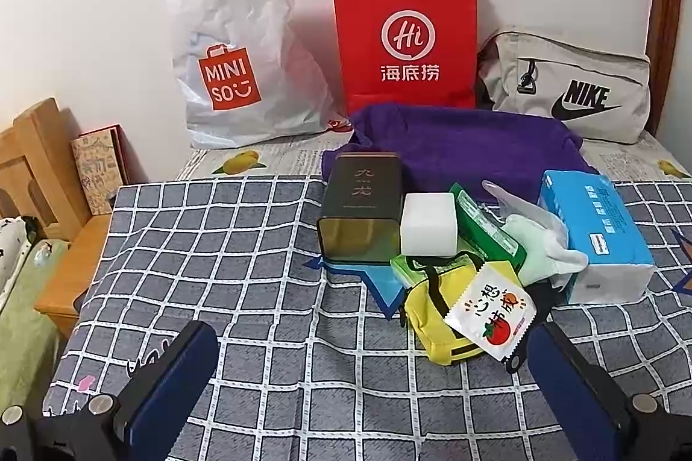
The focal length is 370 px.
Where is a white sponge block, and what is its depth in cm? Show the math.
Position in the image: (428, 222)
Endpoints: (401, 224), (456, 224)
Size in the image = 456 − 401 = 55 px
True size ≈ 4.9 cm
Distance = focal length × true size / size in the image = 370 × 4.9 / 55 = 33.0 cm
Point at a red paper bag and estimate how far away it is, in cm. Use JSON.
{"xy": [404, 21], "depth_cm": 52.2}
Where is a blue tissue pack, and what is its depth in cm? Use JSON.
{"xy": [585, 200], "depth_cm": 34.4}
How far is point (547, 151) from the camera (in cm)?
52.9
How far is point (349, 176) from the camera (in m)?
0.392
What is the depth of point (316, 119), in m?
0.588
